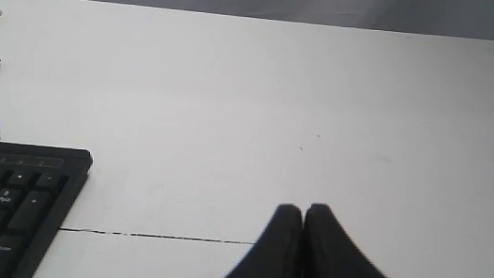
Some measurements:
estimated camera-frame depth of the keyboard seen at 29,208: 0.303 m
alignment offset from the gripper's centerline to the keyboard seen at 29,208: left: 0.173 m; down: 0.079 m
